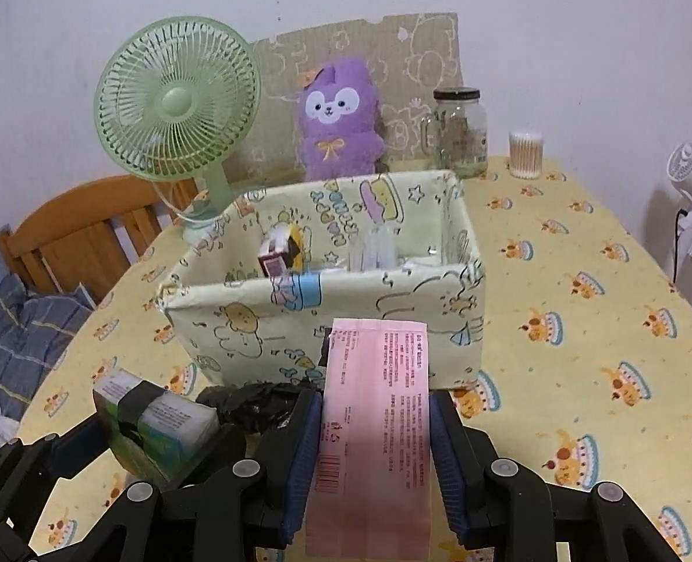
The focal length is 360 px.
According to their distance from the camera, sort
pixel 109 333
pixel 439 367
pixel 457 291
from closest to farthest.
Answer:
pixel 457 291, pixel 439 367, pixel 109 333

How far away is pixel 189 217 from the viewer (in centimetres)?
52.5

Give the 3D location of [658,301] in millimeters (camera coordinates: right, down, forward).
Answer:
(288, 12, 238)

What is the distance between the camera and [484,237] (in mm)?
373

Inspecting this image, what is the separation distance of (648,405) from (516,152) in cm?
44.2

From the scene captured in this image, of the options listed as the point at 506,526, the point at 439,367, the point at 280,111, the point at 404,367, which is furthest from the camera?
the point at 280,111

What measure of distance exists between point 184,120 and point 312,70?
291 mm

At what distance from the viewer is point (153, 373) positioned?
0.967 feet

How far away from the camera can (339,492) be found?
3.85 inches

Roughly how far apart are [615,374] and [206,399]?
28.2 cm

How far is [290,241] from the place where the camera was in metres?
0.27

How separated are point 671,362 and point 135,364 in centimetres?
48.0

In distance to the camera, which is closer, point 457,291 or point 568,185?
point 457,291

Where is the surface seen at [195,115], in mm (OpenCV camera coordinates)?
(-184, -202, 374)

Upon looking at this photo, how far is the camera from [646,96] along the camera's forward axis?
456 millimetres

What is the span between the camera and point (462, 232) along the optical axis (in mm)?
200

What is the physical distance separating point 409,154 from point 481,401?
53.1cm

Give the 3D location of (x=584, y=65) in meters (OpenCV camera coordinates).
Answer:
(0.423, -0.414, 0.465)

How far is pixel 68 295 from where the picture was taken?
0.84 metres

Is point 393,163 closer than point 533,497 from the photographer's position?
No

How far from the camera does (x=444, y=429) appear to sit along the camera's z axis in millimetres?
92

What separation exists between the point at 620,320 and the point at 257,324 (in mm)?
282

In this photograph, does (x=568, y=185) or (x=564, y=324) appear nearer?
(x=564, y=324)
